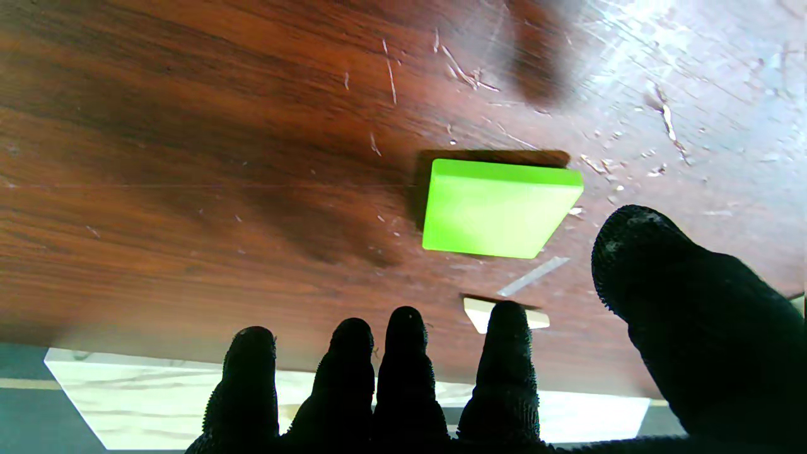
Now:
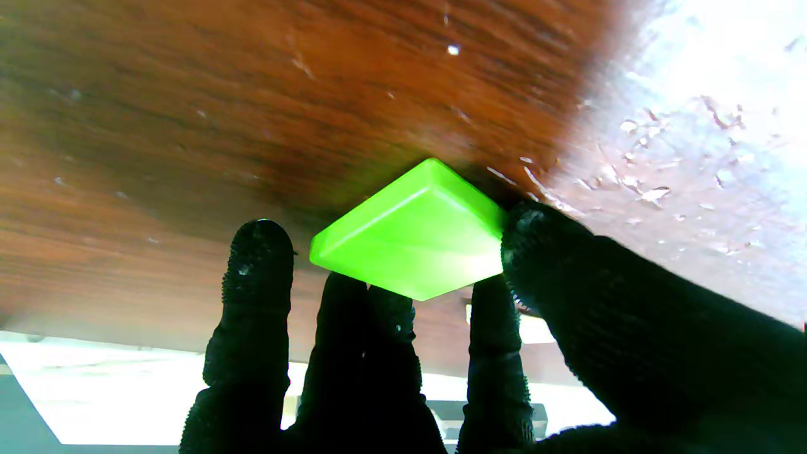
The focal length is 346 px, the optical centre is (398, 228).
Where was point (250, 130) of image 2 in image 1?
[340, 179]
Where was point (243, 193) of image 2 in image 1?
[322, 216]
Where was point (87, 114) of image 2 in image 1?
[248, 173]
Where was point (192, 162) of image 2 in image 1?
[298, 197]
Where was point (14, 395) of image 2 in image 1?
[63, 408]
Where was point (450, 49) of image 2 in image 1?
[454, 140]
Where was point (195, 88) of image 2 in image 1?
[318, 159]
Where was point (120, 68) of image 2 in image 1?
[281, 150]
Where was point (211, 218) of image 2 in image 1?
[294, 233]
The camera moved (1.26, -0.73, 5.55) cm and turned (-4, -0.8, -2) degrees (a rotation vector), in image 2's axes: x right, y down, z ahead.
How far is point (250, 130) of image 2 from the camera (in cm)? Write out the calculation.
Match in image 1: (340, 179)
Lens distortion: small
Without the rotation = (340, 179) rotated by (4, 0.8, 2) degrees = (346, 152)
Parallax in x = 346 - 250 = 96 px
Pixels from centre = 346 - 398 = -52 px
Depth = (focal length * move right - pixels from centre * move ahead) / parallax = (346 * 1.26 - (-52) * 5.55) / 96 = (435.96 - (-288.6)) / 96 = 724.56 / 96 = 7.5 cm
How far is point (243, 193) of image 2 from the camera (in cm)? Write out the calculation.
Match in image 1: (322, 216)
Lens distortion: small
Without the rotation = (322, 216) rotated by (4, 0.8, 2) degrees = (328, 189)
Parallax in x = 328 - 243 = 85 px
Pixels from centre = 328 - 398 = -70 px
Depth = (focal length * move right - pixels from centre * move ahead) / parallax = (346 * 1.26 - (-70) * 5.55) / 85 = (435.96 - (-388.5)) / 85 = 824.46 / 85 = 9.7 cm
